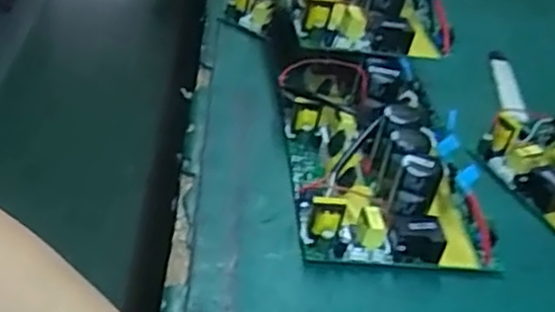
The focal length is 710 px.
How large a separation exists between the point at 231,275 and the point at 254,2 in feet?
1.26

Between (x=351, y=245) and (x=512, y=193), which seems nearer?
(x=351, y=245)

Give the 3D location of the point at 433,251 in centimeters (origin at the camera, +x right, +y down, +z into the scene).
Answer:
(10.5, 6.4, 47.9)

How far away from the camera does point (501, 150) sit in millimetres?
596

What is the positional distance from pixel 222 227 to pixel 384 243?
0.364ft

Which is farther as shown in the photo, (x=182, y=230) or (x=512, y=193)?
(x=512, y=193)

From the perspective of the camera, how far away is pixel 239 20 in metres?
0.73

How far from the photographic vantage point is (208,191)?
1.701ft

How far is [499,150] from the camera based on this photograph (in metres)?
0.59

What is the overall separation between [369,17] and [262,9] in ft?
0.48

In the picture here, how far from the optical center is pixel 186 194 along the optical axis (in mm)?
515

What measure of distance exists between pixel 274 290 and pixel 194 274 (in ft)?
0.17

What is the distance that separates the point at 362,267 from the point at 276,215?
0.239ft

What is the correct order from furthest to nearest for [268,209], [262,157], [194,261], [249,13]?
[249,13] → [262,157] → [268,209] → [194,261]

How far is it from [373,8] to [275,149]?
0.15 metres

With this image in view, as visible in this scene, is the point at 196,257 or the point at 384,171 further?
the point at 384,171

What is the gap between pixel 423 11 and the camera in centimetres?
66.8

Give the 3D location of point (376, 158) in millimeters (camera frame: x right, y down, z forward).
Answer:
(77, 2, 553)

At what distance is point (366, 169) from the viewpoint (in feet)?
1.83

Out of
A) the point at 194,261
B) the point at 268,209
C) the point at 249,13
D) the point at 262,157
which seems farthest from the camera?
the point at 249,13

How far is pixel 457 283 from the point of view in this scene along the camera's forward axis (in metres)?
0.48

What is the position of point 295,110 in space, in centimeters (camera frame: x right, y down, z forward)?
(1.4, -3.7, 57.6)

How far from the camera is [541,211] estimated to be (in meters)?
0.55
